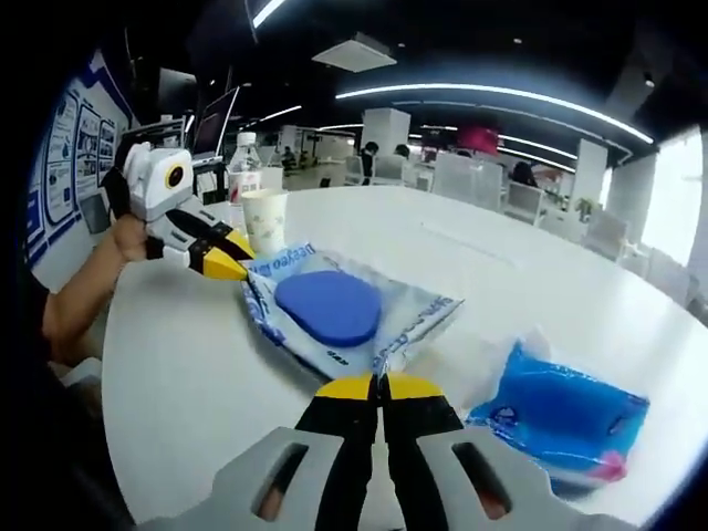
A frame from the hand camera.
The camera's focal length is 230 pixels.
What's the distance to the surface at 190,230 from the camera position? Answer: 20.1 centimetres
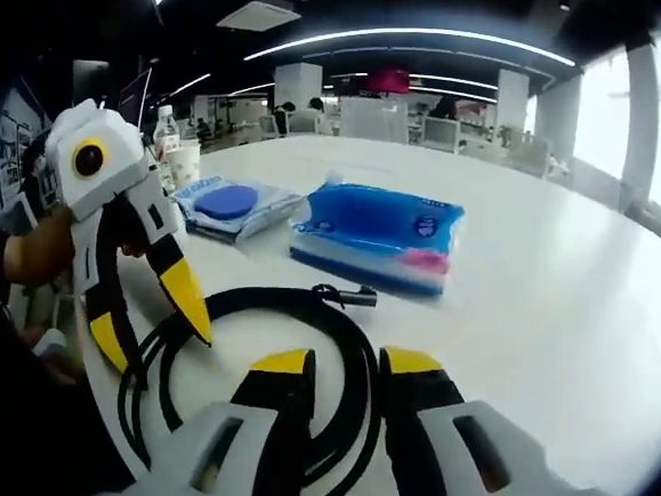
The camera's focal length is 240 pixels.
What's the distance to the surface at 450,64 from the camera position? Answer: 346.2 centimetres
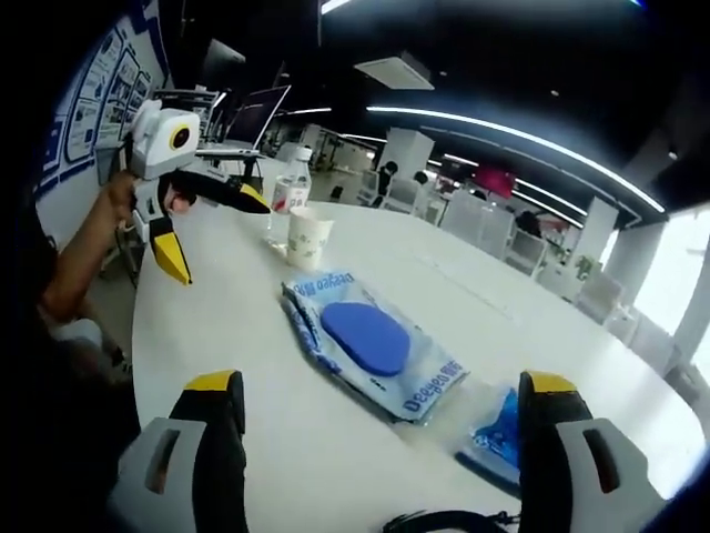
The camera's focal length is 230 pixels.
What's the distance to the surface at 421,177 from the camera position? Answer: 346.4 centimetres
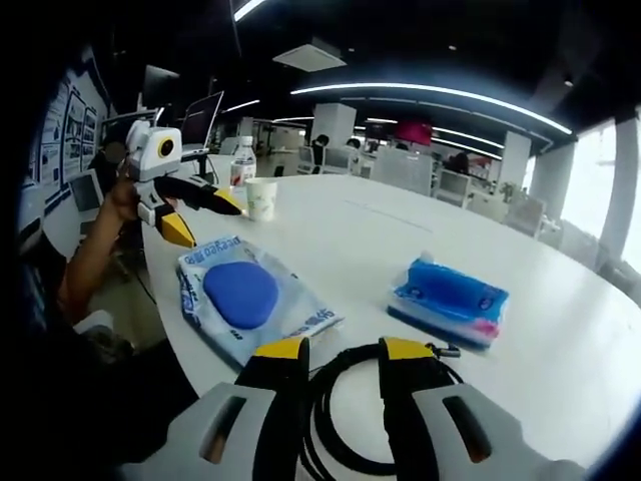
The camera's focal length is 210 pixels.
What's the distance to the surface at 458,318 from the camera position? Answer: 19.4 centimetres
